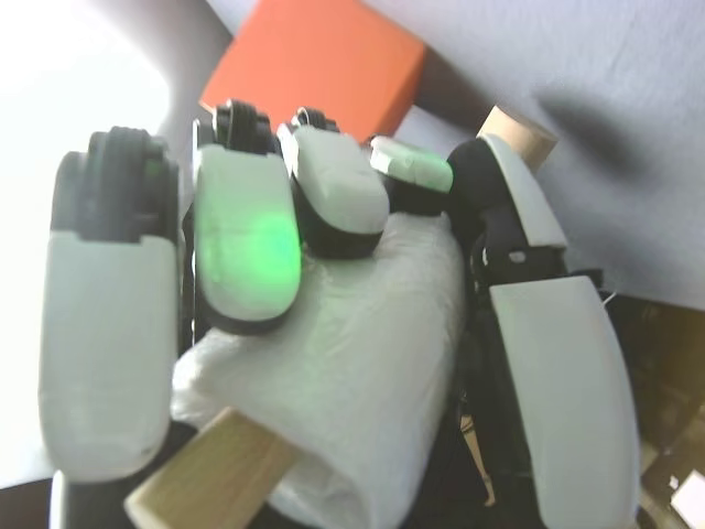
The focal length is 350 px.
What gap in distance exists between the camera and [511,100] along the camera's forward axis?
204 millimetres

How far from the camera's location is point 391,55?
209 millimetres
